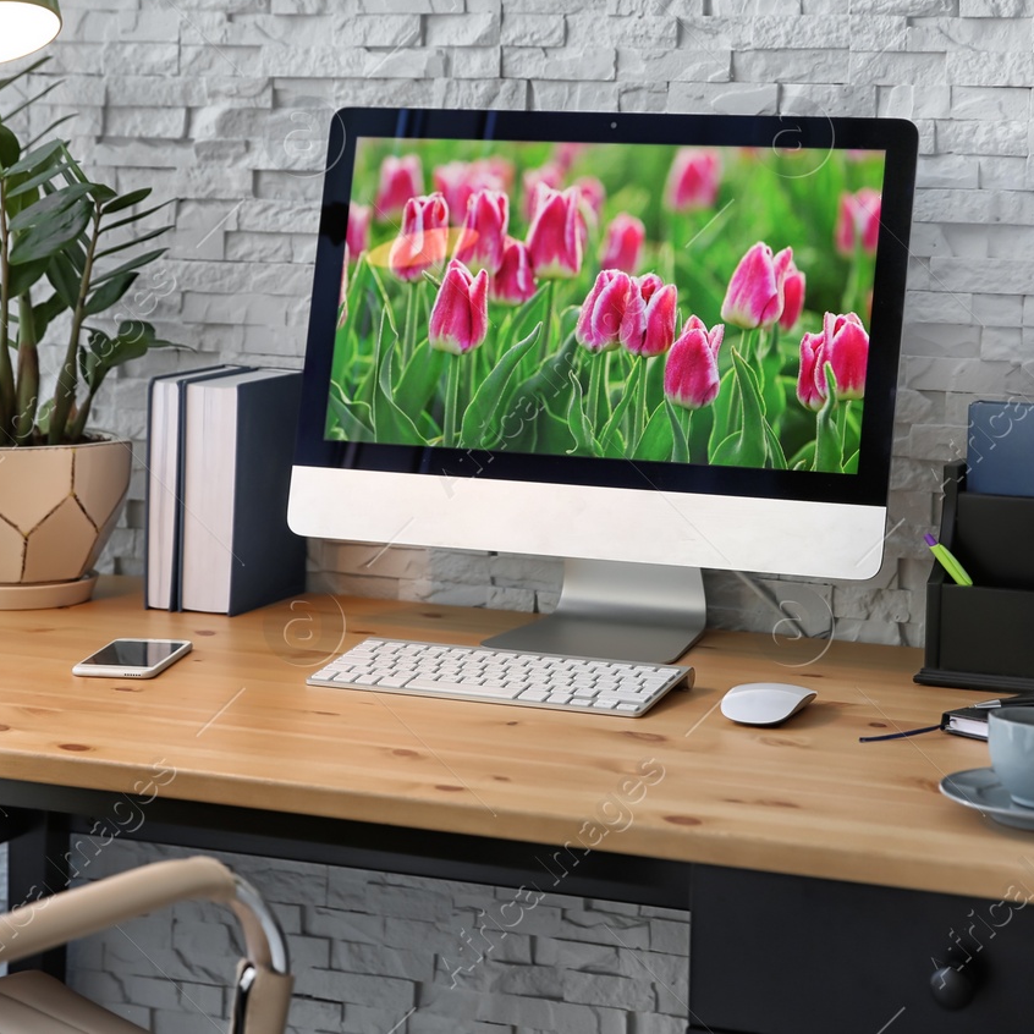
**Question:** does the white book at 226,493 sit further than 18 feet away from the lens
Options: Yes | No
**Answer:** No

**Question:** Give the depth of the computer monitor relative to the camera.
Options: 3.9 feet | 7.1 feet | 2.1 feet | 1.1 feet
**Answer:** 7.1 feet

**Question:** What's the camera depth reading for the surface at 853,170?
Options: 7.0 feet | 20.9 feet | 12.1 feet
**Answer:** 7.0 feet

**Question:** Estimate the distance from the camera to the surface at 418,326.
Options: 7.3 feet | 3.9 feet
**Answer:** 7.3 feet

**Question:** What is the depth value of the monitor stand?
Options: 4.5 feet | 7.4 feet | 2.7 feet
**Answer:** 7.4 feet

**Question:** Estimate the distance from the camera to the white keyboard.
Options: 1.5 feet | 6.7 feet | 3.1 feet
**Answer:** 6.7 feet

